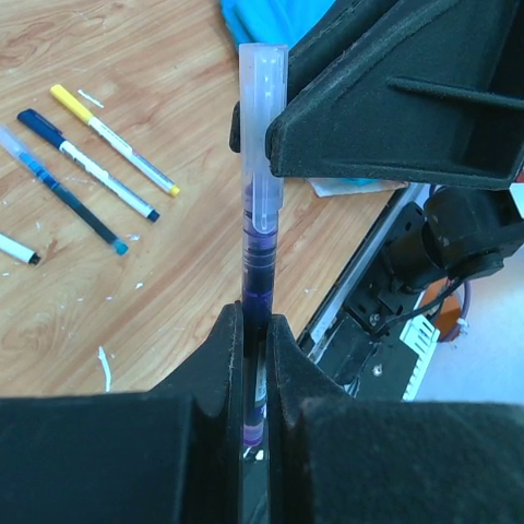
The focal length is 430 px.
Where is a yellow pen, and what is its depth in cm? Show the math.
Position in the image: (59, 92)
Edge pixels: (52, 86), (176, 193)
Span in the image = sqrt((176 - 52)**2 + (193 - 86)**2) = 164 px
Physical span ~ 14.2 cm
Distance = focal length * physical span / span in the image = 430 * 14.2 / 164 = 37.2 cm
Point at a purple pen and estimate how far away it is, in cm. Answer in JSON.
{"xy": [263, 62], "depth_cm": 9.2}
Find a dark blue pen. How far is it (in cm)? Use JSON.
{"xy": [3, 135], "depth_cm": 34.0}
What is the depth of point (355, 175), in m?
0.109
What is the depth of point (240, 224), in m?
0.419
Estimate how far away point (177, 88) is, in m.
0.447
